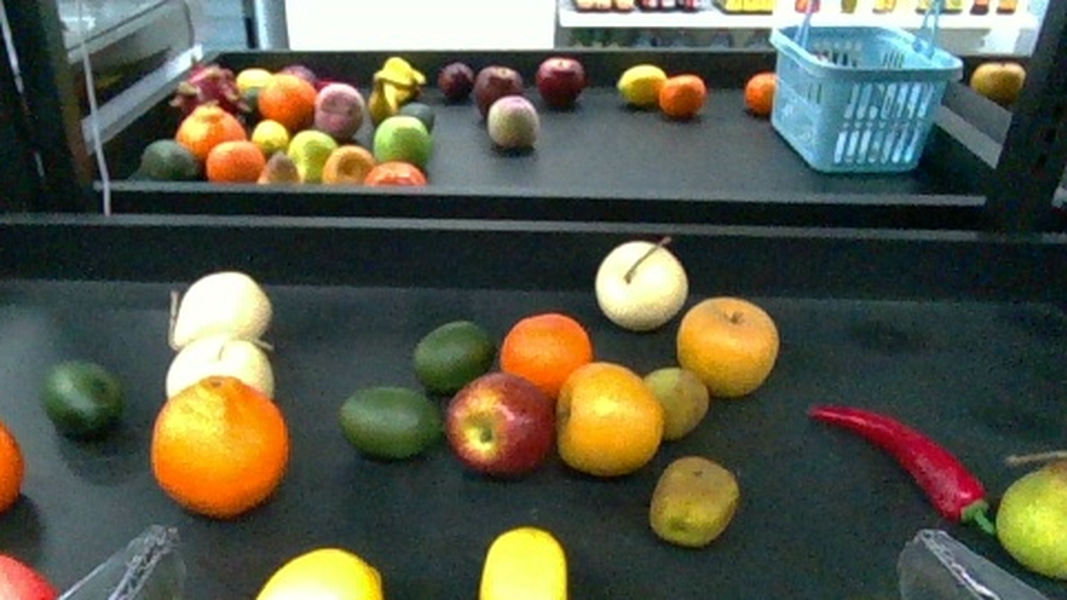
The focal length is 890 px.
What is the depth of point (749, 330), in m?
0.816
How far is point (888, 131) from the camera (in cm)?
139.4
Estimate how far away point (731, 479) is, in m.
0.683
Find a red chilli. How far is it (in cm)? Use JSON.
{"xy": [961, 499], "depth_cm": 67.3}
